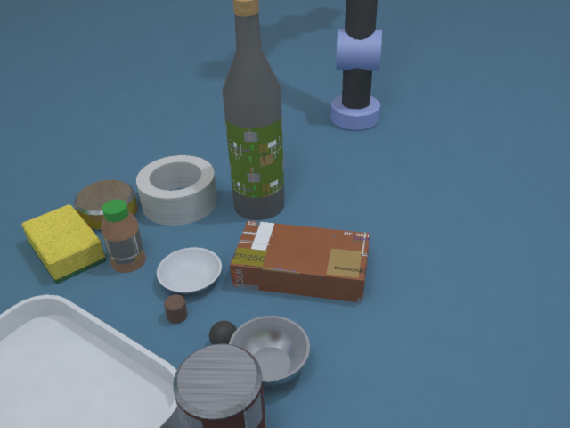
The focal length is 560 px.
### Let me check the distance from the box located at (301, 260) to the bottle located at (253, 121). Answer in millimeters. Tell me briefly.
My estimate is 186 mm.

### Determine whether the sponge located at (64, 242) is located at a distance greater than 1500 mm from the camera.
No.

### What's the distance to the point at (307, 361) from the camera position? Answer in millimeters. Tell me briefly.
The camera is 609 mm from the point at (307, 361).

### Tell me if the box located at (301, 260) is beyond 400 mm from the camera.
Yes.

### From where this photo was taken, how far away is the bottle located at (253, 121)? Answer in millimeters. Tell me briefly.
That's 711 mm.

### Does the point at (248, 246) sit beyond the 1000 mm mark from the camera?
No.

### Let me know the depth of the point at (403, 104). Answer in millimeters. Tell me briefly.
1081 mm, roughly.

